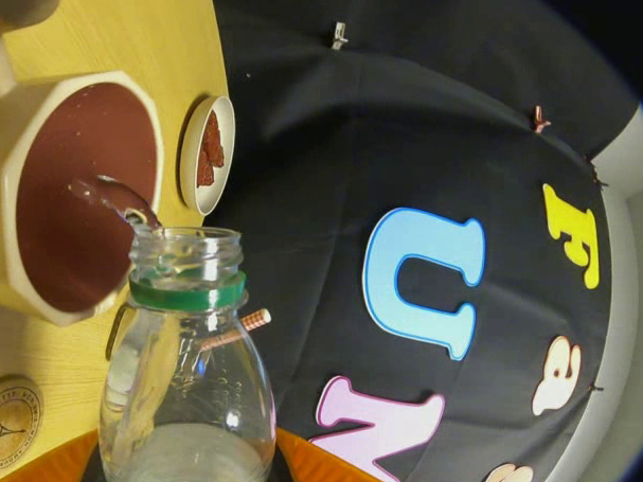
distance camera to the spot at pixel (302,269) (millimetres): 685
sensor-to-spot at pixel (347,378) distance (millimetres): 615
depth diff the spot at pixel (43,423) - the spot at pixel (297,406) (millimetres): -399
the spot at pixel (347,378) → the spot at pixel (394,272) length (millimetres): 259
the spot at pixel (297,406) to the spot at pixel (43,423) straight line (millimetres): 474
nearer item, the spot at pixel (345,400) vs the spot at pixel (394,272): spot at pixel (345,400)
